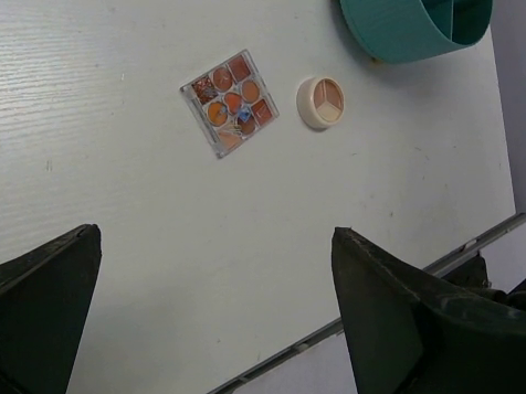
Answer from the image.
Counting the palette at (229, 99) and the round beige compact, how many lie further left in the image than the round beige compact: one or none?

one

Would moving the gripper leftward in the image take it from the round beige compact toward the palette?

yes

